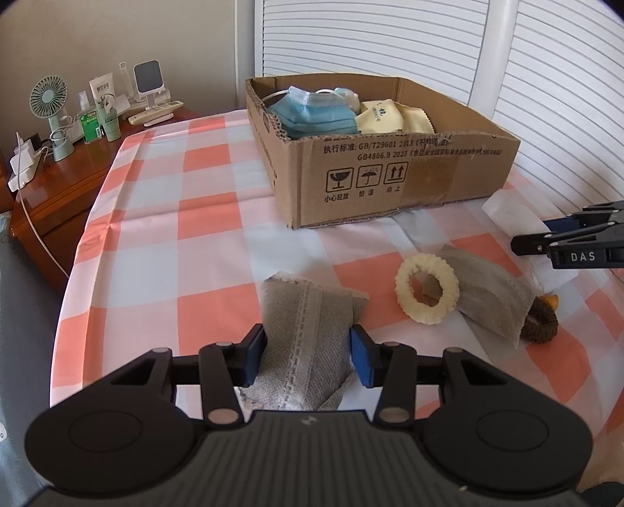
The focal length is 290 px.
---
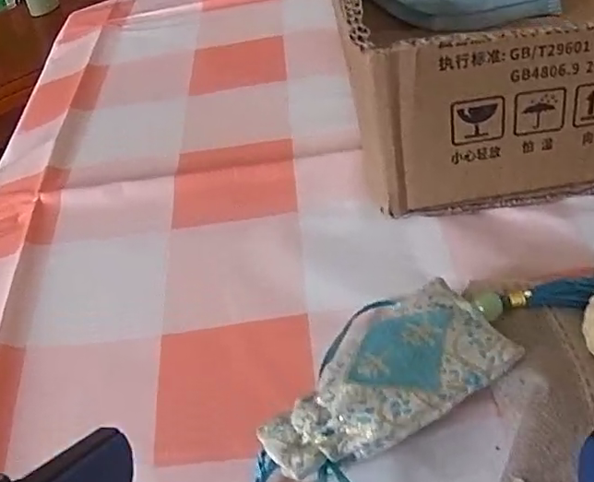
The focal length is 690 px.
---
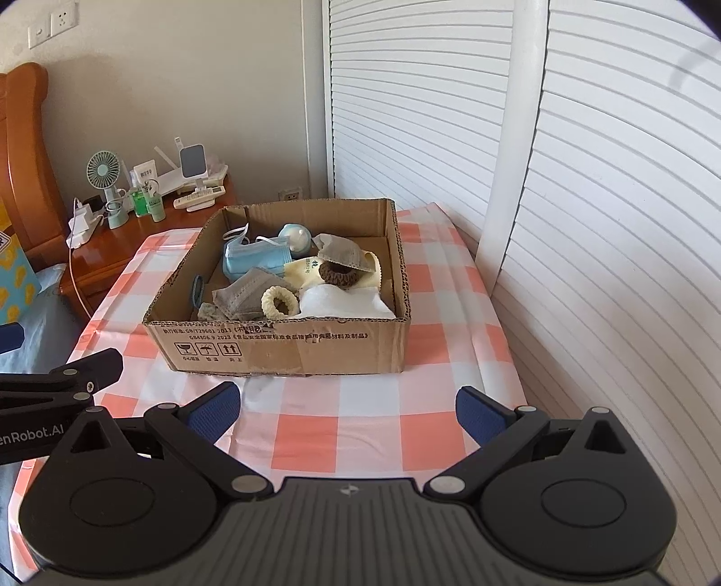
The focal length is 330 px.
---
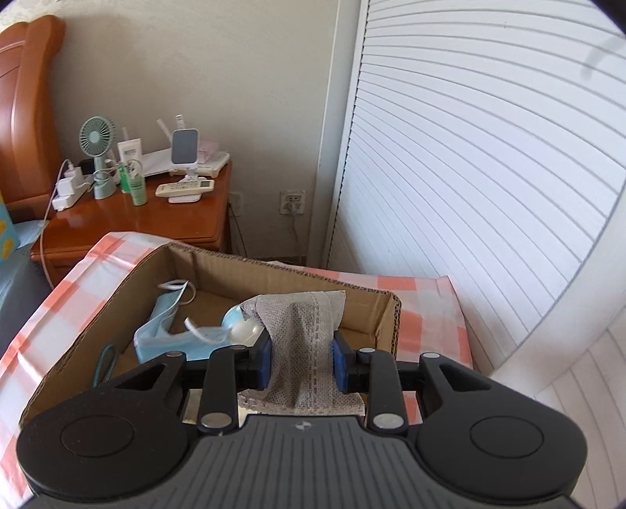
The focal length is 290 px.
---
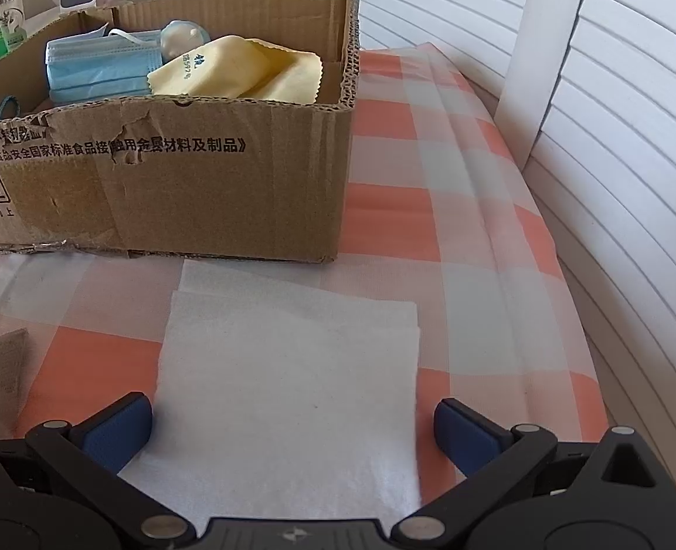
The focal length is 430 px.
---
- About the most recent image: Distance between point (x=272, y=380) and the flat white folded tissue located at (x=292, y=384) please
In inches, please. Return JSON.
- {"answer_in": 0.3}
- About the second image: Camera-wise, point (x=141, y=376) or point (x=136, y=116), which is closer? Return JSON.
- {"answer": "point (x=141, y=376)"}
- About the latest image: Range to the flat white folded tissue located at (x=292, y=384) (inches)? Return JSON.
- {"answer_in": 6.1}
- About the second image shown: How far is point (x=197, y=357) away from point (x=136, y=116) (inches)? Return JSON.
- {"answer_in": 6.9}
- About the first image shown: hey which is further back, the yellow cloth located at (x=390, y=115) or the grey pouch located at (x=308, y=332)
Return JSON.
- {"answer": "yellow cloth"}
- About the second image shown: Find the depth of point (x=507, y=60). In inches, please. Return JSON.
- {"answer_in": 8.9}
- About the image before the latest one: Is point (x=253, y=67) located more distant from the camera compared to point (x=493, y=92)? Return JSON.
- {"answer": true}
